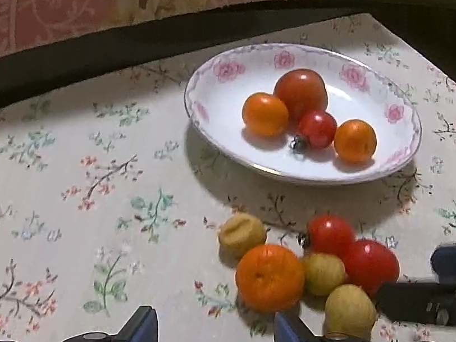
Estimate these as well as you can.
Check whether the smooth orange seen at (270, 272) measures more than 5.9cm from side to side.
No.
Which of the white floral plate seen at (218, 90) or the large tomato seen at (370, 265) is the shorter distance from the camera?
The large tomato.
